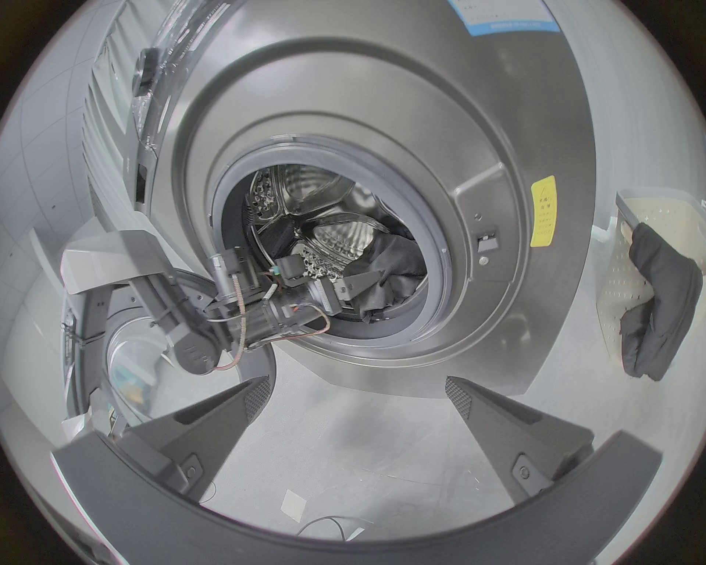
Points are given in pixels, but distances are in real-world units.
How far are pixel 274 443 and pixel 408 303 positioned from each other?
2.410 ft

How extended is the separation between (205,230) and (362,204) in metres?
0.340

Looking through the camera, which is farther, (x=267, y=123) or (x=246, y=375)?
(x=246, y=375)

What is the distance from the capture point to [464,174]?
0.111 m

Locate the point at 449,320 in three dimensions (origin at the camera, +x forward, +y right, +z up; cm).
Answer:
(22.1, 11.9, -4.9)

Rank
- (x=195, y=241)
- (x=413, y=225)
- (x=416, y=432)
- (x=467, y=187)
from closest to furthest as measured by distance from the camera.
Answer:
(x=467, y=187)
(x=413, y=225)
(x=195, y=241)
(x=416, y=432)

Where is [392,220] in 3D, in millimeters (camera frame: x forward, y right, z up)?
(452, 94, 149)

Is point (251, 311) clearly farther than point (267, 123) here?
Yes

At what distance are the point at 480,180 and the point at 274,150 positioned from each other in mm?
157

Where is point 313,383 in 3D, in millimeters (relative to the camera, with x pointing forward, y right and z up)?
(691, -162, -403)

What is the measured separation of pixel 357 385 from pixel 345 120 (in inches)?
23.96

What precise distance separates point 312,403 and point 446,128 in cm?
79.0

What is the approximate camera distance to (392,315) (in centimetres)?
33.2

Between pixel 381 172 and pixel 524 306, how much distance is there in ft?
0.642

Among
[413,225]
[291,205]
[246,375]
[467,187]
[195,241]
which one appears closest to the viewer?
[467,187]

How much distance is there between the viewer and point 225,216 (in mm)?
211

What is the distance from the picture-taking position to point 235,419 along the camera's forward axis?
6.3 cm

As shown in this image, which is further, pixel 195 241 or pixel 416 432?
pixel 416 432

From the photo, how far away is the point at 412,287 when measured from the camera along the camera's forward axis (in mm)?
329

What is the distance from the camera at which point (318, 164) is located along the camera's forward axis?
0.131m

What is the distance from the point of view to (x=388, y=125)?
0.104 metres

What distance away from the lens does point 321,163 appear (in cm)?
13.0

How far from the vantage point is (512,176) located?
94 millimetres
